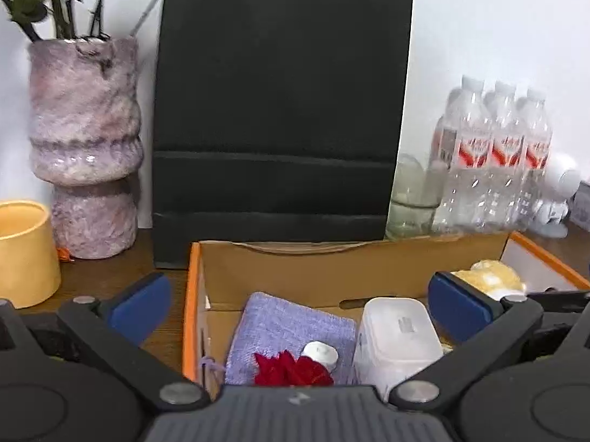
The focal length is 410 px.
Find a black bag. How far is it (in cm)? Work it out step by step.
Location: (280, 78)
Endpoints: (154, 108), (399, 130)
Apparent size = √((399 - 154)² + (130 - 108)²) = 246 px
Real size ≈ 25.3 cm
Depth = focal length · real size / apparent size = 410 · 25.3 / 246 = 42.2 cm
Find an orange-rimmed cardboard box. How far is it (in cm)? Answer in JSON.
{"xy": [334, 278], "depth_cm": 37.0}
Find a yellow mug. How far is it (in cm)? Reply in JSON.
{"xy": [12, 258], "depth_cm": 29.1}
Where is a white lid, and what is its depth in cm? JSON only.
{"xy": [313, 347], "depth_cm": 29.8}
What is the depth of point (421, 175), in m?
0.558
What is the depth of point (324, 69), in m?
0.398
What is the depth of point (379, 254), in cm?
37.2
